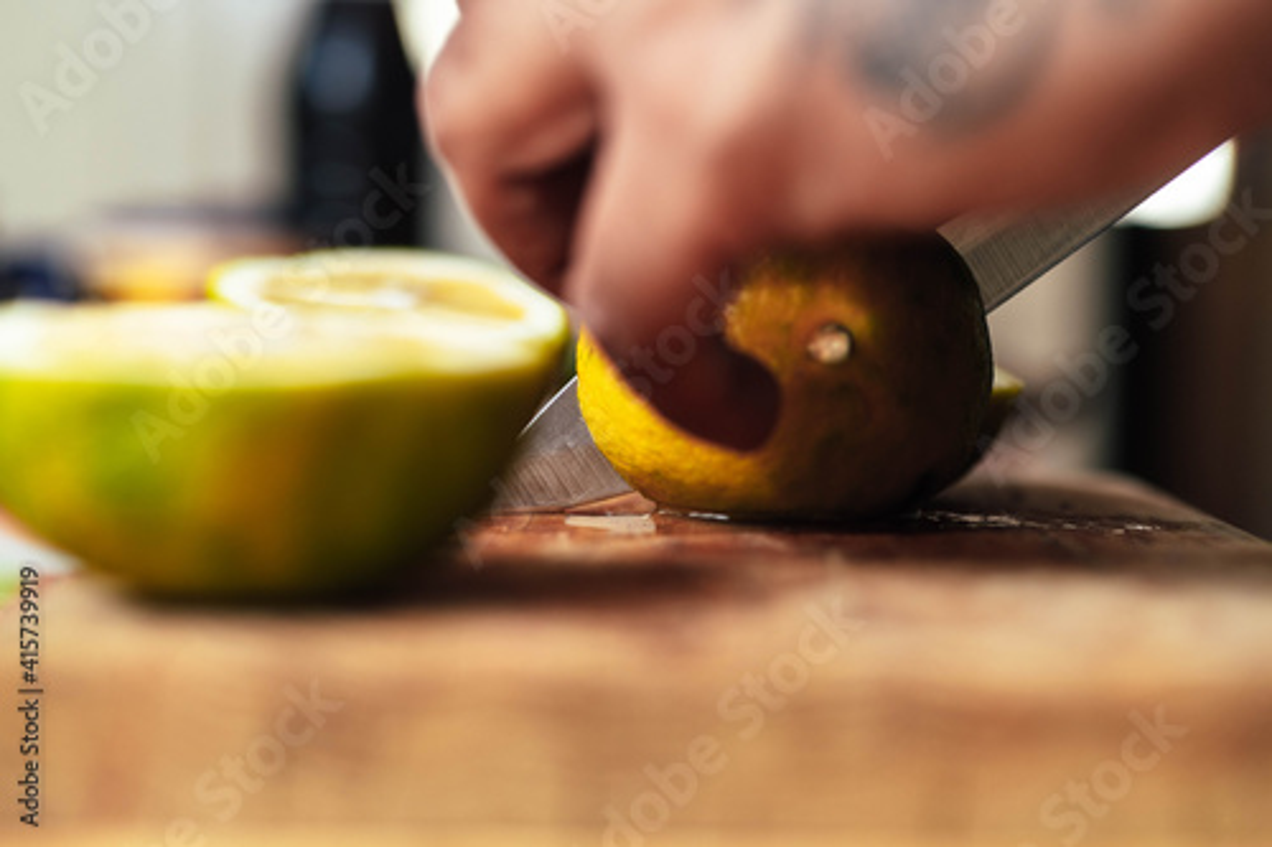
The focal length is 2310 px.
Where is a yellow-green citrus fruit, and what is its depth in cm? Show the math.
Position in the image: (838, 387)
Opposite edges: (614, 464), (985, 326)
Span in pixels = sqrt((985 - 614)^2 + (464 - 326)^2) = 396 px
Actual span: about 6.8 cm
Distance = focal length * actual span / span in pixels = 2310 * 6.8 / 396 = 39.7 cm
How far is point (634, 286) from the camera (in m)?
0.346
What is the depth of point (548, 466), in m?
0.438
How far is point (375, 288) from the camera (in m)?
0.425
